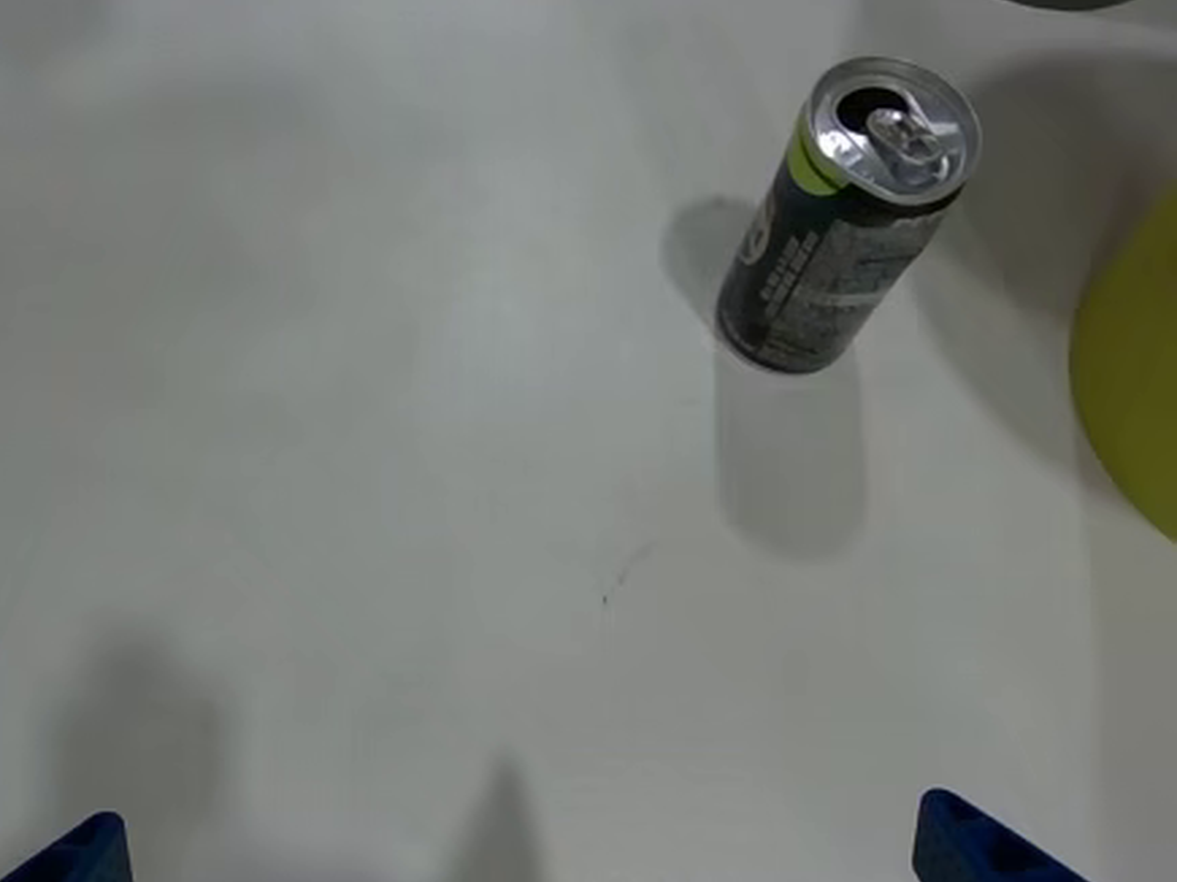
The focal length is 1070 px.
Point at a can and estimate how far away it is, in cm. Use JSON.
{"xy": [867, 166], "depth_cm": 29.7}
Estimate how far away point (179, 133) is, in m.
0.398
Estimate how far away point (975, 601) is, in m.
0.365
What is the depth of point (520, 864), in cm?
31.7
